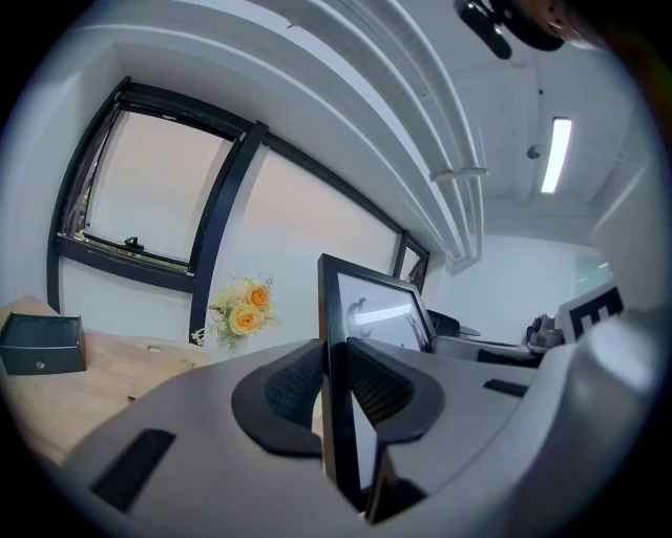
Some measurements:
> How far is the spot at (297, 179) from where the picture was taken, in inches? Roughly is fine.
~36 inches
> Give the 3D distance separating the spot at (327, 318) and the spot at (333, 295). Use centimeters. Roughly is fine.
~2 centimeters
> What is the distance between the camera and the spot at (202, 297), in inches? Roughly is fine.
~24 inches
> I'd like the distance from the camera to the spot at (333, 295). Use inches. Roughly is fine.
~5 inches
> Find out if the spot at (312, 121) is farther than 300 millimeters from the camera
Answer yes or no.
Yes
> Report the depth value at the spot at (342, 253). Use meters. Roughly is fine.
~1.24 meters
